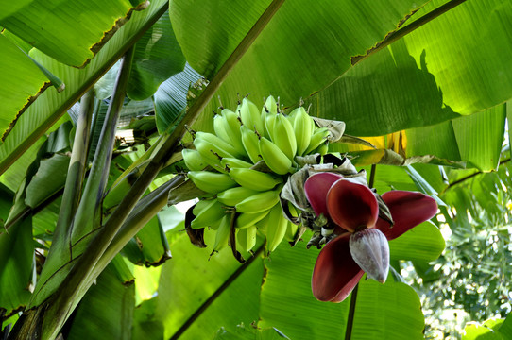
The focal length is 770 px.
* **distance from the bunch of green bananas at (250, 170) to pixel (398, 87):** 0.72m
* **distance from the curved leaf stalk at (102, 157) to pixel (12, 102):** 0.29m
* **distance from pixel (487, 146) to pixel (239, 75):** 0.88m
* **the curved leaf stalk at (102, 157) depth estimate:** 1.98m
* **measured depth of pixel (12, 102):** 1.77m
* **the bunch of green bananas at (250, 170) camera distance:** 1.51m
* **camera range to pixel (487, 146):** 2.39m
